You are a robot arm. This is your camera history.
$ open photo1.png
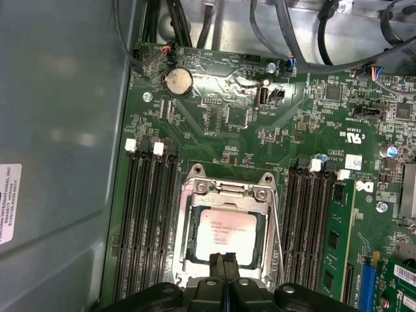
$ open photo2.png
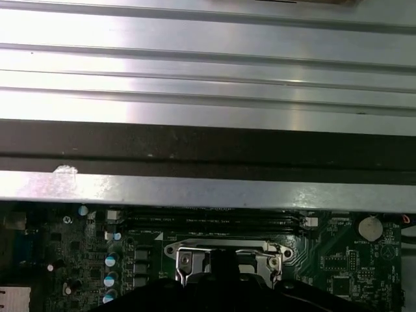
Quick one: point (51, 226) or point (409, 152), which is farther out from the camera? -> Point (51, 226).
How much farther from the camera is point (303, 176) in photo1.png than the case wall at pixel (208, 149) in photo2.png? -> 138 mm.
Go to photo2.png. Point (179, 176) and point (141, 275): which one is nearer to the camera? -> Point (179, 176).
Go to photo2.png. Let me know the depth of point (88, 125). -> 58 mm.
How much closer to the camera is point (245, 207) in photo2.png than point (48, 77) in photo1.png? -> 51 mm.
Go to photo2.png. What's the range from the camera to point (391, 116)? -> 243 mm.
